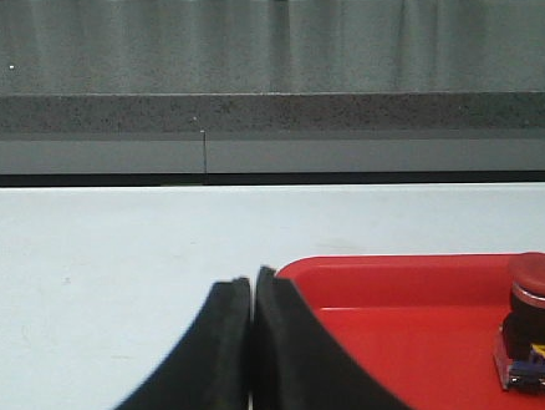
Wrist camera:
The camera is separated from the spot at (139, 352) by 40.1cm.
The camera is separated from the spot at (60, 405) by 35.9cm.
The camera is separated from the spot at (55, 406) by 35.8cm.
The camera is separated from the spot at (148, 92) by 59.3cm.
